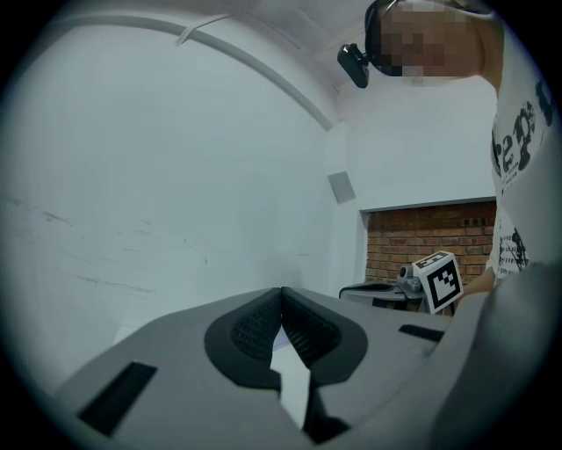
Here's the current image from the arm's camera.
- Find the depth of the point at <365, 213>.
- 1.040 meters from the camera.
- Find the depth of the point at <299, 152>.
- 0.806 meters from the camera.
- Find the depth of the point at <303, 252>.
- 0.768 meters from the camera.
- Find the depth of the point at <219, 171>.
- 0.486 meters from the camera.
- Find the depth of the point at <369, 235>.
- 1.024 meters from the camera.
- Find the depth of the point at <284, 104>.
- 0.754 meters from the camera.
